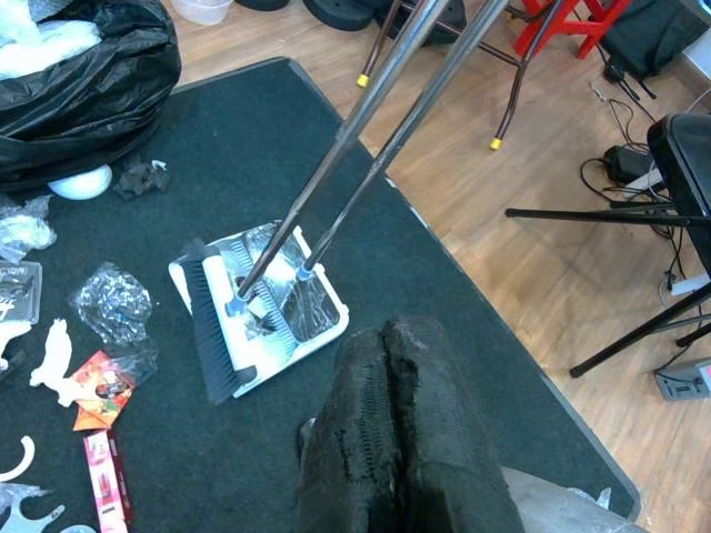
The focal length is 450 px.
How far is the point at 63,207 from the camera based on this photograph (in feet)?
2.420

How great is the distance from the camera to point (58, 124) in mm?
645

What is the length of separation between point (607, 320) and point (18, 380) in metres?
1.183

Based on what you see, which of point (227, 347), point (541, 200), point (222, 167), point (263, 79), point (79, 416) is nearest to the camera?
point (79, 416)

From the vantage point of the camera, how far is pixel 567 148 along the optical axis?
4.316 feet

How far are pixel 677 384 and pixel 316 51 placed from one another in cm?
116.7

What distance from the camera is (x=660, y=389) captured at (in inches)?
42.18

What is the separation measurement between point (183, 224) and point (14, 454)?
40.9cm

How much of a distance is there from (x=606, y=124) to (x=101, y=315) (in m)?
1.483

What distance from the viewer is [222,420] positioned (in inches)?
27.53

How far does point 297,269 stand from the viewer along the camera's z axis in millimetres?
786

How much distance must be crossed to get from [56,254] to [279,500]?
20.36 inches

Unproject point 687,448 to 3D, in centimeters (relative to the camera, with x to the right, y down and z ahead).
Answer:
(75.5, 42.7, 102.9)

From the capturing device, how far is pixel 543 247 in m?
1.127

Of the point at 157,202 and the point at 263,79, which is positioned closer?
the point at 157,202

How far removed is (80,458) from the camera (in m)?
0.602

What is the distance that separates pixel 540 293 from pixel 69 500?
969 mm

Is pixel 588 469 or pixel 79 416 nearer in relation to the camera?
pixel 79 416

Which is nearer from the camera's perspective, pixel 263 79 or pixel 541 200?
pixel 263 79

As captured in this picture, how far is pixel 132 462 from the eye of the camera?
2.065ft

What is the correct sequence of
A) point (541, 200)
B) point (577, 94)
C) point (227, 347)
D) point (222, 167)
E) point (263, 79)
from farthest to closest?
point (577, 94)
point (541, 200)
point (263, 79)
point (222, 167)
point (227, 347)

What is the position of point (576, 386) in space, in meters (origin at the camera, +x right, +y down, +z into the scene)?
(0.480, 0.274, 0.989)

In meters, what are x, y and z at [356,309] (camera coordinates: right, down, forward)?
(-0.006, 0.089, 0.868)
